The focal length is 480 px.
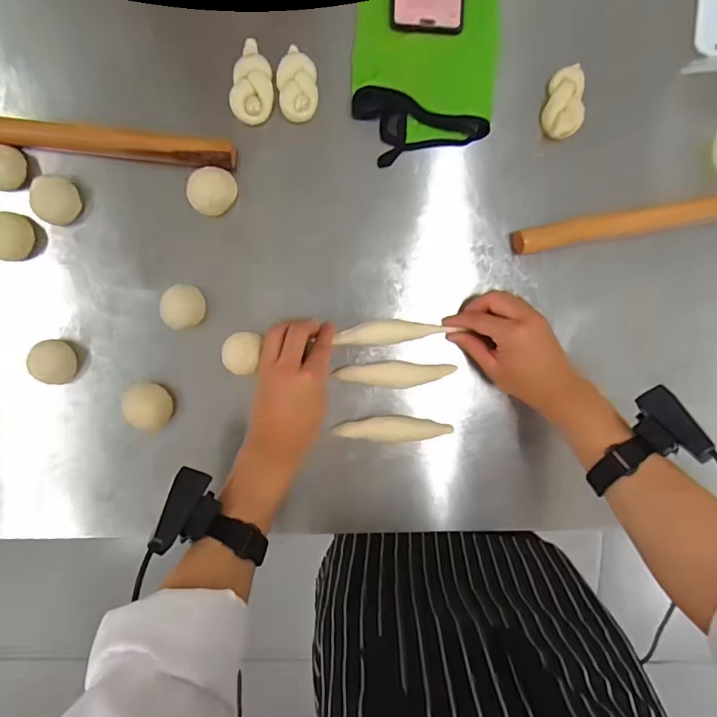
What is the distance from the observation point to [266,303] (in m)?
0.569

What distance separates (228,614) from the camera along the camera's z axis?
0.369 meters

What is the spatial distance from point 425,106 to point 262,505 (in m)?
0.433

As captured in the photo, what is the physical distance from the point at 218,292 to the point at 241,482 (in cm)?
22.9

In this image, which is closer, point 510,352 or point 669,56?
point 510,352

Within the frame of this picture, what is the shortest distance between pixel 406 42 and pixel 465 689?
0.670 meters

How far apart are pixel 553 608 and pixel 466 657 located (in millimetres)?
218

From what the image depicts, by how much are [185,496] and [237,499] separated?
4.8cm

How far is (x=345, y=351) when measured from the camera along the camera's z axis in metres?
0.528

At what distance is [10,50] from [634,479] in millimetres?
830

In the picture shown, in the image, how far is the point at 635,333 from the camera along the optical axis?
0.553 metres

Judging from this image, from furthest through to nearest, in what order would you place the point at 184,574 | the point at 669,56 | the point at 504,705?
the point at 669,56, the point at 504,705, the point at 184,574

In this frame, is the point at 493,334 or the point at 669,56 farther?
the point at 669,56

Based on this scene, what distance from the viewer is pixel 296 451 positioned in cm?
47.0

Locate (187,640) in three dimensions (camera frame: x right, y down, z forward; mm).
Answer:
(-119, 196, 336)

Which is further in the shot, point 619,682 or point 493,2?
point 619,682

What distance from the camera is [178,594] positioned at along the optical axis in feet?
1.176

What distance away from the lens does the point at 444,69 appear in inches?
19.90

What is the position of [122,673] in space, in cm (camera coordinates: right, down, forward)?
(-15.3, 20.4, 31.3)

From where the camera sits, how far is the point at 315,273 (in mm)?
564

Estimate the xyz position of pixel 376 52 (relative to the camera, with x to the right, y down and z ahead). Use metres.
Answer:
(0.019, -0.314, 0.494)

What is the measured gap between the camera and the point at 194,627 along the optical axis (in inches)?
13.48

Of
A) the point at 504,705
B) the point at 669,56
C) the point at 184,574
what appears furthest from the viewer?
the point at 669,56
